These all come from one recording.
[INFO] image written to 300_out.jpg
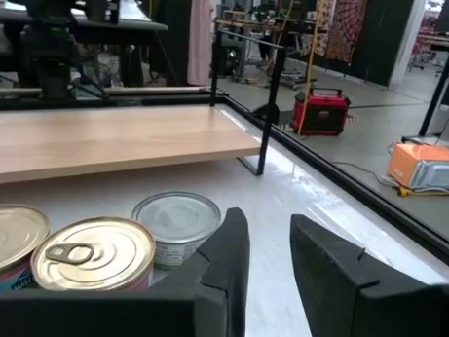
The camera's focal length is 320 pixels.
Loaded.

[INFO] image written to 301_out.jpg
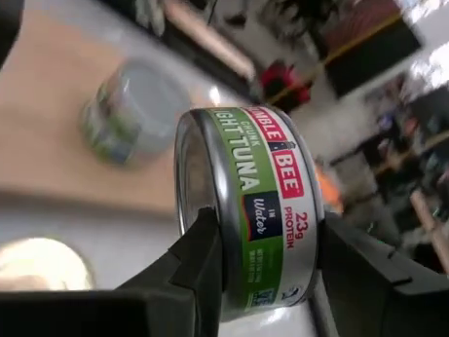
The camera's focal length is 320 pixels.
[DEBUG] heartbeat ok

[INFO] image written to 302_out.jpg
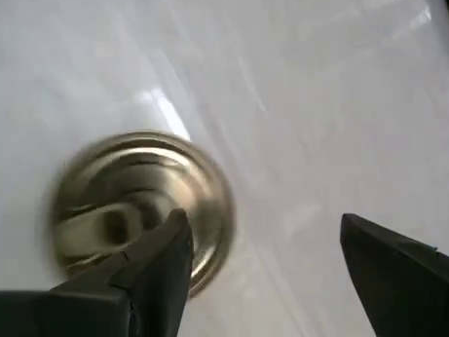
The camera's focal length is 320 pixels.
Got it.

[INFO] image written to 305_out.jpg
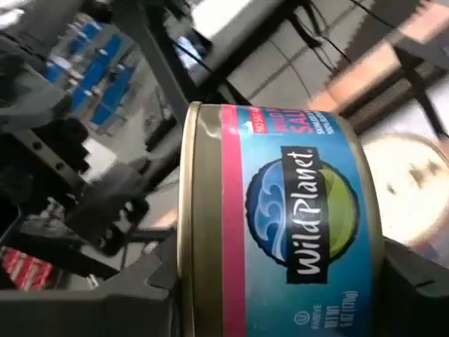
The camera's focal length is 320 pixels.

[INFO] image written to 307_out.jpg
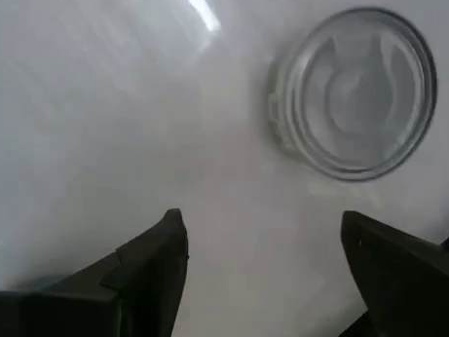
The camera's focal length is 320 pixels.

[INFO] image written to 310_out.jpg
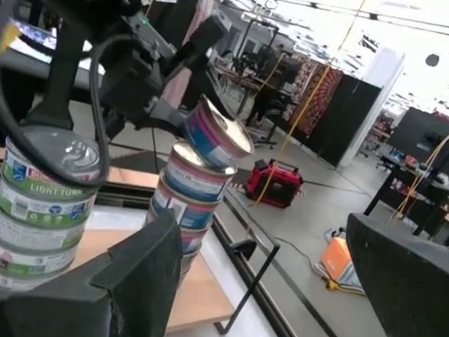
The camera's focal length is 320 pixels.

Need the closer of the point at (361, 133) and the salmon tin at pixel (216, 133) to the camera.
It looks like the salmon tin at pixel (216, 133) is nearer.
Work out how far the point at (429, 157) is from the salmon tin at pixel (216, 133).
Close to 277.7 cm.
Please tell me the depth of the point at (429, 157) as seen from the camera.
Roughly 252.5 cm from the viewpoint.
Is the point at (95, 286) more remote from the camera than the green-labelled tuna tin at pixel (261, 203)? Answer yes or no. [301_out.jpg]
Yes.
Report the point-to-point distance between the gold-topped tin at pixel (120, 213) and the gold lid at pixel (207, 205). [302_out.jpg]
Around 5.3 cm.
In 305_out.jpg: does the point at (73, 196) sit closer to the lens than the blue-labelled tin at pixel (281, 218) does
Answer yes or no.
No.
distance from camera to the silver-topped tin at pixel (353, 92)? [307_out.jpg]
Maybe 16.3 cm.
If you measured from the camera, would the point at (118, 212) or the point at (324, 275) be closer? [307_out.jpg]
That would be the point at (118, 212).
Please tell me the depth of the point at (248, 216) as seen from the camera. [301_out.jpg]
Approximately 9.2 cm.
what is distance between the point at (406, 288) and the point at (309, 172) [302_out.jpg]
Estimated: 15.9 cm.
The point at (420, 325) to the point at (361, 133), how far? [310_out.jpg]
My estimate is 597.1 cm.
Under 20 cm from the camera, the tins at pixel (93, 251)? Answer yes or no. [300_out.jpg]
No.
